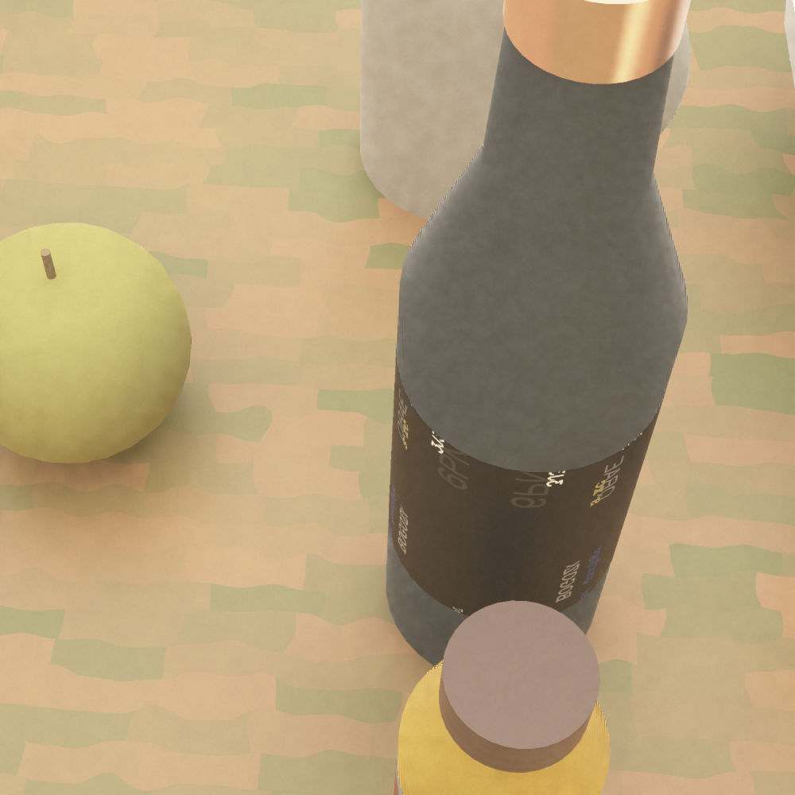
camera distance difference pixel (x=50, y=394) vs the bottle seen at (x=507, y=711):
12 cm
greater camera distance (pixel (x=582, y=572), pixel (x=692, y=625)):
pixel (x=692, y=625)
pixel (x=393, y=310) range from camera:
49 cm
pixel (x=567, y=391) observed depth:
30 cm
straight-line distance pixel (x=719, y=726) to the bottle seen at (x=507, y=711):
15 cm
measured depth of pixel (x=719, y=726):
41 cm
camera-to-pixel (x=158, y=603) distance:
43 cm
